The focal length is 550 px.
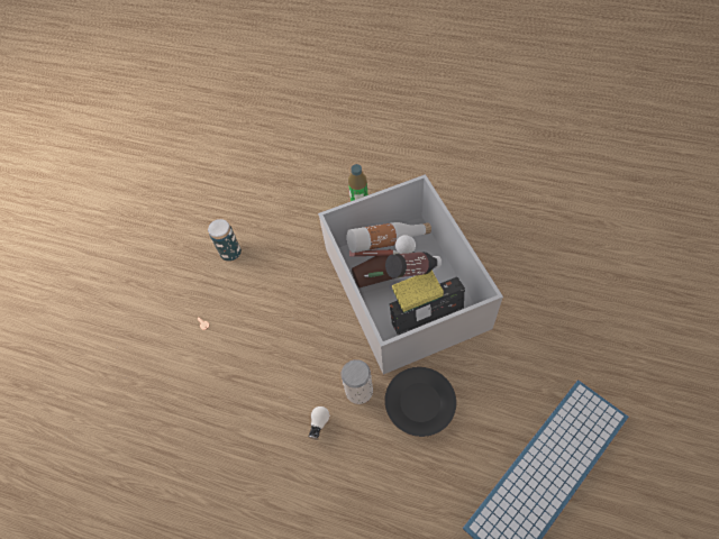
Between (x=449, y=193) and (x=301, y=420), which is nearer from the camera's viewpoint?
(x=301, y=420)

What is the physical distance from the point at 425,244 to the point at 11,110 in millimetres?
1551

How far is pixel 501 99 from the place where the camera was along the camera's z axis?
71.21 inches

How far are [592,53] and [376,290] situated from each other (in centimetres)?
118.5

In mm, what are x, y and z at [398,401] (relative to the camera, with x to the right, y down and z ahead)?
(91, 311, 1297)

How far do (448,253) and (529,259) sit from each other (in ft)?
0.727

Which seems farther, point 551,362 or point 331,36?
point 331,36

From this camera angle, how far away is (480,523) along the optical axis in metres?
1.140

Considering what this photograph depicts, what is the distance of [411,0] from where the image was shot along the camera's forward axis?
212.3 centimetres

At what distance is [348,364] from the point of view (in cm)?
123.1

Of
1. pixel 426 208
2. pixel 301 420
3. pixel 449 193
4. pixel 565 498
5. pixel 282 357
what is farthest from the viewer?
pixel 449 193

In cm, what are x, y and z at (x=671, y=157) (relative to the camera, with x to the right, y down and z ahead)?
(92.6, -33.2, 163.3)

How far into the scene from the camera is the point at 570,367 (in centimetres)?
131.9

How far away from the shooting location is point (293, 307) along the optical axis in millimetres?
1455

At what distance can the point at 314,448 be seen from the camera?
126.0 cm

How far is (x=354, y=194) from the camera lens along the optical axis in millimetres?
1558

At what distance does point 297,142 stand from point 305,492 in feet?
3.489
